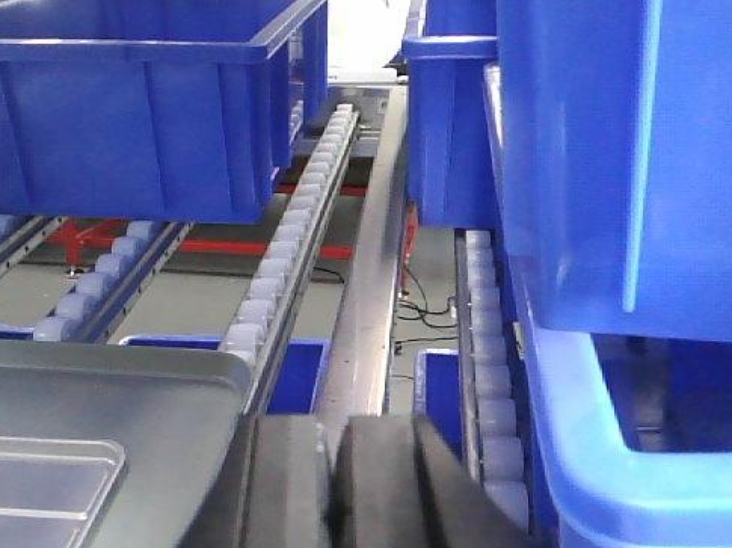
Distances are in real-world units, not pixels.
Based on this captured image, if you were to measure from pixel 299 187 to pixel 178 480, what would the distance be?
0.526 metres

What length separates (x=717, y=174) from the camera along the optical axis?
0.771 feet

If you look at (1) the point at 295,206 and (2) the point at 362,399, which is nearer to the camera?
(2) the point at 362,399

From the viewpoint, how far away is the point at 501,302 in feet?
2.111

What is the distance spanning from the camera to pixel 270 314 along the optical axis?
0.576m

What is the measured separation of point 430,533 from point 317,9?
918mm

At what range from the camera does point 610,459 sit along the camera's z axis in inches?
8.09

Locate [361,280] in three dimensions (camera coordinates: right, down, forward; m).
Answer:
(-0.004, 0.005, 0.607)

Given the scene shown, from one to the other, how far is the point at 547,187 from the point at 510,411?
0.255 meters

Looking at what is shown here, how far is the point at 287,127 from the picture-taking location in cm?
81.1

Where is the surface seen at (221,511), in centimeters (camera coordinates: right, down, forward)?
(-1.7, 2.8, 8.9)

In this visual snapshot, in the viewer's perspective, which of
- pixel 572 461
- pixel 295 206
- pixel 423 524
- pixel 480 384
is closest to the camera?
pixel 423 524

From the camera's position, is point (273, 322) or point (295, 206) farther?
point (295, 206)

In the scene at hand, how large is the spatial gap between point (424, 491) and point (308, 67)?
941 millimetres

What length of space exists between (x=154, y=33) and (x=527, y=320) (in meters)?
0.887

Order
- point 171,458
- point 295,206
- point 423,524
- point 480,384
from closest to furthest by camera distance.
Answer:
1. point 423,524
2. point 171,458
3. point 480,384
4. point 295,206

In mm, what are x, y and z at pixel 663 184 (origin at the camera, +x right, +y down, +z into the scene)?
(91, -28, 236)

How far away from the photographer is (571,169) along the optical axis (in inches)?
9.86

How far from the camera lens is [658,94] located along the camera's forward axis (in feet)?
0.744

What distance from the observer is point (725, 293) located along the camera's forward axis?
0.252m

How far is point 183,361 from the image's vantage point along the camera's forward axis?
469 millimetres

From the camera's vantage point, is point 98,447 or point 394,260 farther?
point 394,260

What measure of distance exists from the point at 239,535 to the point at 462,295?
1.979ft
